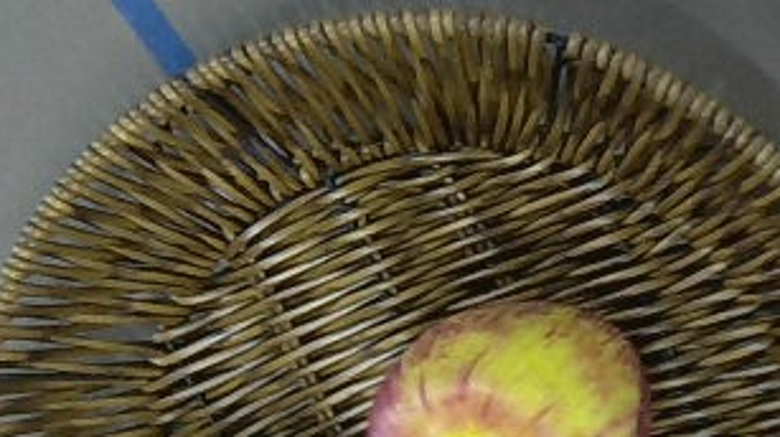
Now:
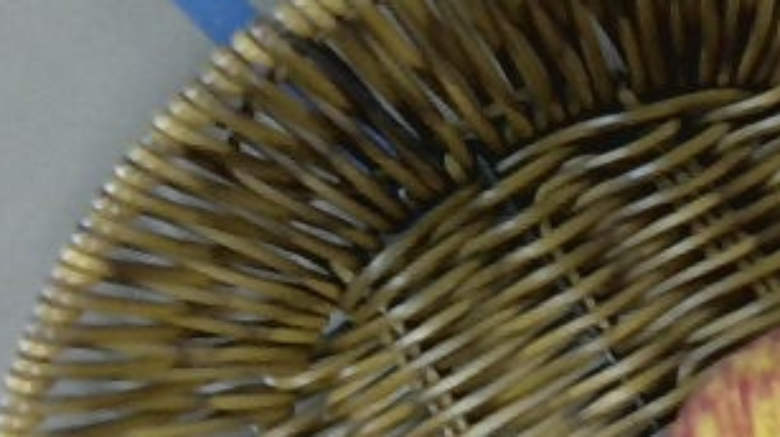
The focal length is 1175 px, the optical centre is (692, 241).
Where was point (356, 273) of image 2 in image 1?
[237, 235]
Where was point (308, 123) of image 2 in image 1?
[208, 138]
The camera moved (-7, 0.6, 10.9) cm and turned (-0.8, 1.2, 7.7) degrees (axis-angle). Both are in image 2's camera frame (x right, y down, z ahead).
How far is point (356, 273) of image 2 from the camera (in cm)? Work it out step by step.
Match in image 1: (237, 235)
Lens distortion: small
Without the rotation = (237, 235) rotated by (0.8, -1.2, -7.7) degrees = (211, 282)
Shift in x = 211 - 356 = -145 px
Pixels from centre = 211 - 692 = -481 px
Depth = (focal length * move right - pixels from centre * move ahead) / shift = (1175 * (-7) - (-481) * 10.9) / (-145) = (-8225 - (-5242.9)) / (-145) = -2982.1 / (-145) = 20.6 cm
